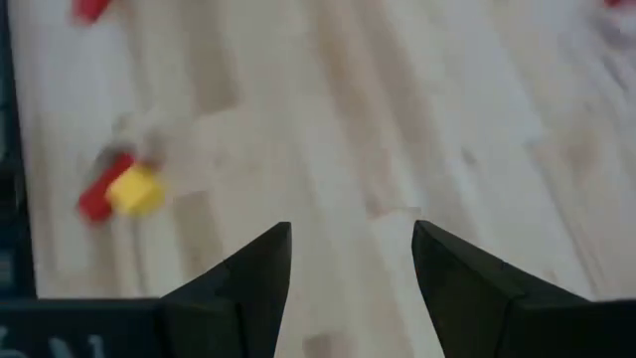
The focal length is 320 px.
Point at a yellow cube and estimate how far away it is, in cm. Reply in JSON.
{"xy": [135, 193], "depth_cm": 28.1}
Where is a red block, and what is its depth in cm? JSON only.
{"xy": [93, 205], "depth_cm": 29.8}
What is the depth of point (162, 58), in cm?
34.3
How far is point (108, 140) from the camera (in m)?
0.328
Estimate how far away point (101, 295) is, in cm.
29.5
